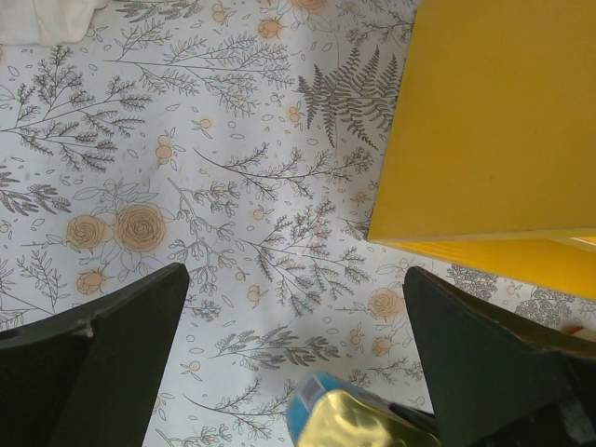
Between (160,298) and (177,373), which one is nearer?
(160,298)

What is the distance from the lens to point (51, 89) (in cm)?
28.3

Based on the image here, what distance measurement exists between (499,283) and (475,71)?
0.224m

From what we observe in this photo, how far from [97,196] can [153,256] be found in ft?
0.213

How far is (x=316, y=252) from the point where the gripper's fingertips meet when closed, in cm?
17.3

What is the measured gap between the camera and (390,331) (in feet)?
1.089

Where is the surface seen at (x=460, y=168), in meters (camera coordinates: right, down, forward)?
(0.096, -0.036, 0.215)

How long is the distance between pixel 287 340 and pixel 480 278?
0.200 metres

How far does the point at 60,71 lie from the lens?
0.934 feet

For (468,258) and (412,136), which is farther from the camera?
(468,258)

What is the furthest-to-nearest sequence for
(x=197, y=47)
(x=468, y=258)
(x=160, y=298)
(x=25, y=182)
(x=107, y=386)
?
(x=468, y=258) > (x=197, y=47) > (x=25, y=182) > (x=160, y=298) > (x=107, y=386)

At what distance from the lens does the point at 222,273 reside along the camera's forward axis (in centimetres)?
30.3

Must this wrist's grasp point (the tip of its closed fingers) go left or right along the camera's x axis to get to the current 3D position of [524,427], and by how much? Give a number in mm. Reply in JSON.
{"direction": "right", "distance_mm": 48}

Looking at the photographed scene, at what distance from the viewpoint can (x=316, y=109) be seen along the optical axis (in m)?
0.328

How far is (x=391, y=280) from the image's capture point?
1.099 ft

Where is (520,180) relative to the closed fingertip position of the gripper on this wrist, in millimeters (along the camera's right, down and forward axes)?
(106, -41, 17)

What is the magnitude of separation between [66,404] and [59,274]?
0.243 m

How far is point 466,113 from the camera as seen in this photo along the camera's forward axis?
0.731ft

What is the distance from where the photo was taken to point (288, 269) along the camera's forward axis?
31.5cm

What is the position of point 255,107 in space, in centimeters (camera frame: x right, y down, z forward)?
(-3.9, -10.6, 31.7)

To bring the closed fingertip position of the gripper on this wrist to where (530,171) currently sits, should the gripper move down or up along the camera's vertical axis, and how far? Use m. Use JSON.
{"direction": "up", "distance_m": 0.044}

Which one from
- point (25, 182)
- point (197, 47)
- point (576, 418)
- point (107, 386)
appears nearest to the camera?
point (576, 418)

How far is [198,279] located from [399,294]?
18.0 cm

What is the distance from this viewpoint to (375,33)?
0.345 m

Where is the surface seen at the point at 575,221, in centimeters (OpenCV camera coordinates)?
(10.4, -0.3, 13.4)

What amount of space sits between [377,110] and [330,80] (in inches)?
2.07
